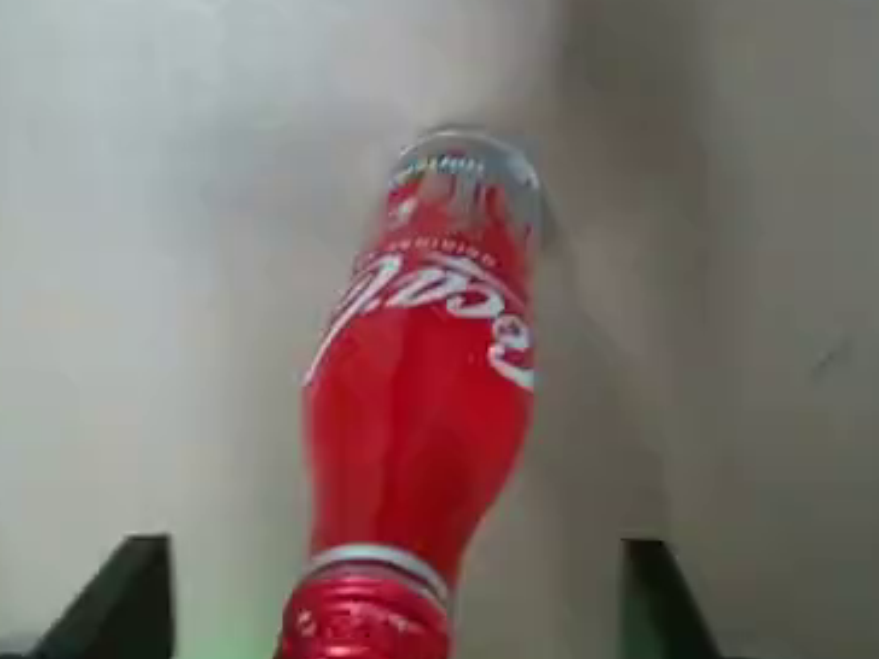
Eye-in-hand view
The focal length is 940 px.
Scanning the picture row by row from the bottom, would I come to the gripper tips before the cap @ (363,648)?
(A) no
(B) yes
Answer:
A
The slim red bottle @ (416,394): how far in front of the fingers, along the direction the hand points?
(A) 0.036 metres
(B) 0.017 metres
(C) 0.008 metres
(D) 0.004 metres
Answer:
A
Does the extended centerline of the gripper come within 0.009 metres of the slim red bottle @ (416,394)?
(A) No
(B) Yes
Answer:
A
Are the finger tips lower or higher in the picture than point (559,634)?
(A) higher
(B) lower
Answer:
A
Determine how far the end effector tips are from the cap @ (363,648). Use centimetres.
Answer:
1.5 centimetres
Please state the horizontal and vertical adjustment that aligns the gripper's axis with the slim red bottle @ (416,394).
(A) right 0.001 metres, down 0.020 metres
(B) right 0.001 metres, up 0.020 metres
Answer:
B
